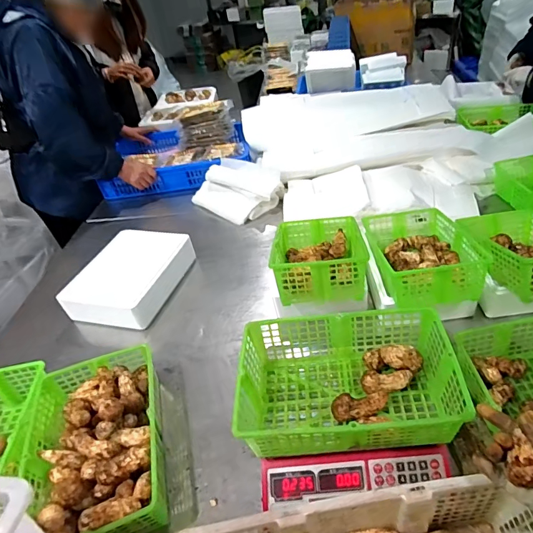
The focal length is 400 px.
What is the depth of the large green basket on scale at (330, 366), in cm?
67.9
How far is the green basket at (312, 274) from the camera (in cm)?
102.4
